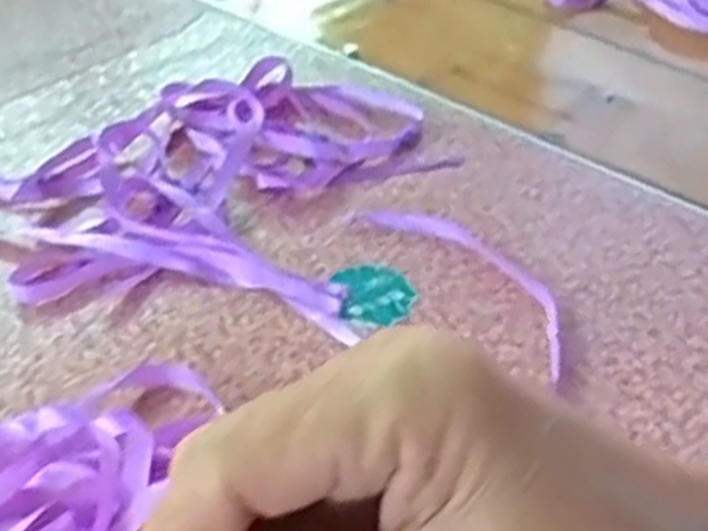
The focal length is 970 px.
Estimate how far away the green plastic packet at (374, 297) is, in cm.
49.2
